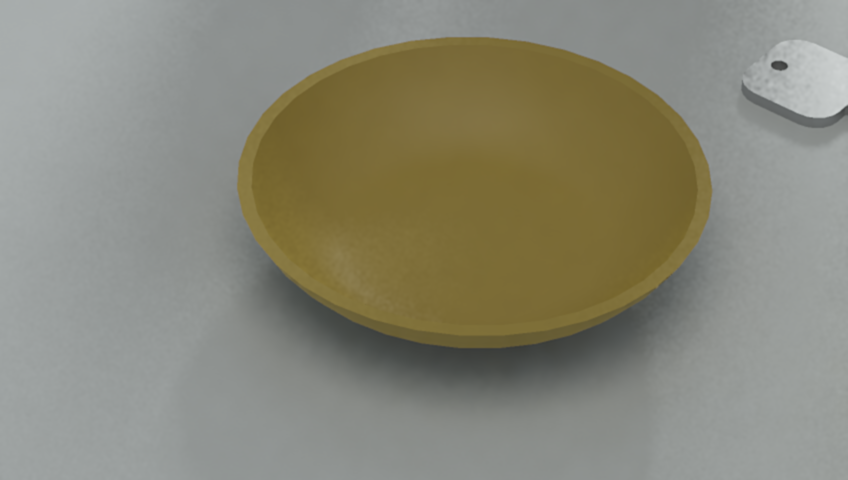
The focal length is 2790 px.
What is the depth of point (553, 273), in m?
0.58
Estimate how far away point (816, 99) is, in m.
0.63
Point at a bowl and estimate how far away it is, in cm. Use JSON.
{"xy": [474, 190], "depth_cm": 59.8}
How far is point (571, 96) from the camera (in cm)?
60.7
